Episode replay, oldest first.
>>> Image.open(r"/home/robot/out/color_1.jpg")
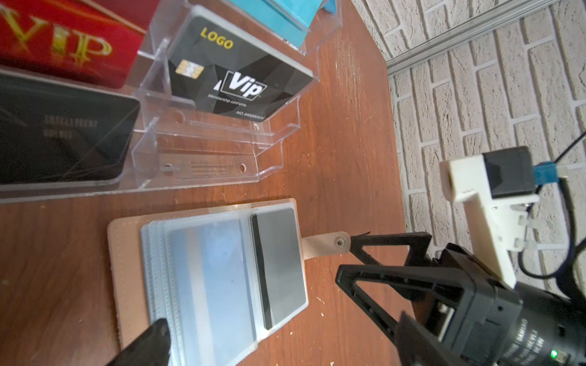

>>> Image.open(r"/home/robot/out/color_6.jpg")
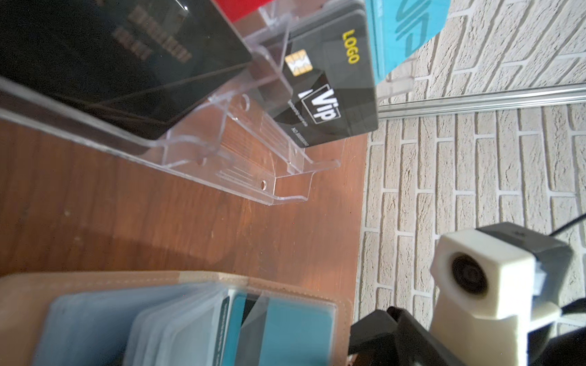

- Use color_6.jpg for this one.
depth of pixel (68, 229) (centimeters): 6.7
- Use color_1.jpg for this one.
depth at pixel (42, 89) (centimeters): 7.1
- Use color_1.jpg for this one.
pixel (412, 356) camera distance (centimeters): 8.0
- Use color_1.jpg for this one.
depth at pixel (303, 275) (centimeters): 22.2
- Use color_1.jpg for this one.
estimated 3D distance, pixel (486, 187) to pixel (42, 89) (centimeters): 23.6
